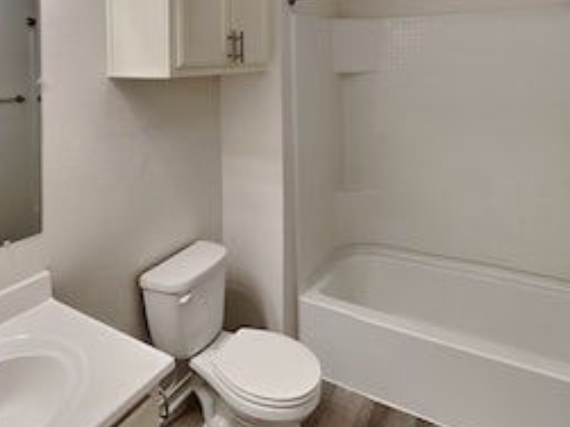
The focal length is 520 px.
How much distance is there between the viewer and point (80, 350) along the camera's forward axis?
50.7 inches

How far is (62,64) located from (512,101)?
7.01 feet

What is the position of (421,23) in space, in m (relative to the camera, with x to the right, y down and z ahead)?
(0.69, -1.01, 2.72)

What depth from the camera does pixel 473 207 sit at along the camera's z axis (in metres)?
2.85

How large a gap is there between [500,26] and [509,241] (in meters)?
1.08

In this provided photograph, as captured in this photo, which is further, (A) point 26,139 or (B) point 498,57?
(B) point 498,57

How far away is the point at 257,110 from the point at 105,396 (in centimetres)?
149

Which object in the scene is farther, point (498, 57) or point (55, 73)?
point (498, 57)

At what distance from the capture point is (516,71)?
2.61 m

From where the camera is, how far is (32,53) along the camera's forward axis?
4.69 feet

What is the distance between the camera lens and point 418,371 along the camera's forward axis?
2.28m

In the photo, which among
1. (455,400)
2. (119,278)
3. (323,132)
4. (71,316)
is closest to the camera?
(71,316)

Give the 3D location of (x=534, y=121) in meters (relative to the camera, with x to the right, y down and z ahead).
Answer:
(1.19, -0.47, 2.64)

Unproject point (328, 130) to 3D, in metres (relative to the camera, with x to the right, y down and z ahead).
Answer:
(0.21, -0.47, 2.81)

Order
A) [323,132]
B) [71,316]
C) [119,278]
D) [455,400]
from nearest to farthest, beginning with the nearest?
[71,316] < [119,278] < [455,400] < [323,132]

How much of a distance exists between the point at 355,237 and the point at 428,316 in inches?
22.1

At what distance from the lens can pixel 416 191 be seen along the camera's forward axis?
2.95 m

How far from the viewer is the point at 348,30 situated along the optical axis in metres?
2.79

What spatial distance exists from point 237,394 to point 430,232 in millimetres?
1570

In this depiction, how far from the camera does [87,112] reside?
1.64 meters

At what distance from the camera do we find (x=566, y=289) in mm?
2646

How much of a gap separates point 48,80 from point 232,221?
1182 millimetres

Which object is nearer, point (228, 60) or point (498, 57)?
point (228, 60)
